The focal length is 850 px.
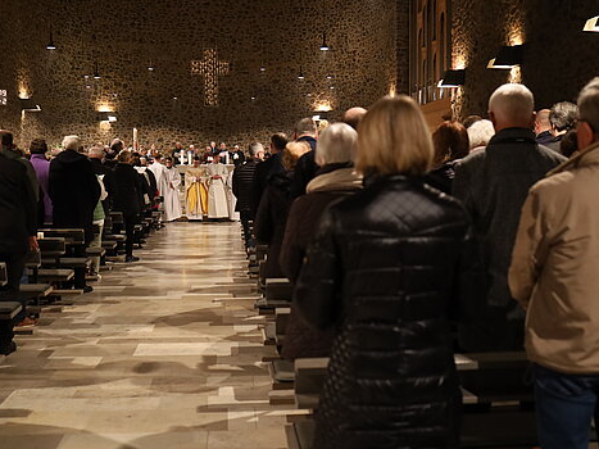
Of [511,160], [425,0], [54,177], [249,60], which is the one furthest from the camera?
[249,60]

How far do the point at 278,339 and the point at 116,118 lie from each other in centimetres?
2142

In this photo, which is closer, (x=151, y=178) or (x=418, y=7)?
(x=151, y=178)

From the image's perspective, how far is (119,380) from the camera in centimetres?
518

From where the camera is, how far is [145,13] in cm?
2465

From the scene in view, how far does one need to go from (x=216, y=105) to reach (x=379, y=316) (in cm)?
2345

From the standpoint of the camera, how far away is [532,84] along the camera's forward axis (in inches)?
392

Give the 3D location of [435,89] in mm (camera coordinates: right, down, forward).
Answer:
(2699, -2686, 16903)

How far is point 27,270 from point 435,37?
1134 centimetres

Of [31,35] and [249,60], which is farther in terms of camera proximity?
[249,60]

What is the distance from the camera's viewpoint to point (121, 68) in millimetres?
24569

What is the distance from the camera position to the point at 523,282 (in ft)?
7.35

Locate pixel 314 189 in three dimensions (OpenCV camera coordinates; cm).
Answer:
(5, -12, 294)

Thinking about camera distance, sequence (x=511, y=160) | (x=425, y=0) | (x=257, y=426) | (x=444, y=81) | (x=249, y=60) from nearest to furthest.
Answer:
(x=511, y=160)
(x=257, y=426)
(x=444, y=81)
(x=425, y=0)
(x=249, y=60)

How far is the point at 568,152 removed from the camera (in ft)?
12.6

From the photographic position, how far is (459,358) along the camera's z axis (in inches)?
112

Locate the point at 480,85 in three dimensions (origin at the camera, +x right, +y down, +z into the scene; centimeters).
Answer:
(269, -207, 1265)

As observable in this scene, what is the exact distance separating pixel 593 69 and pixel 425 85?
388 inches

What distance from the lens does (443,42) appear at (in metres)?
15.8

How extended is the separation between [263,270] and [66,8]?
19.9 meters

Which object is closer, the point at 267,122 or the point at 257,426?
the point at 257,426

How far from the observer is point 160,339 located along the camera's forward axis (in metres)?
6.43

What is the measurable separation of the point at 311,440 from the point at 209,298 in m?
5.70
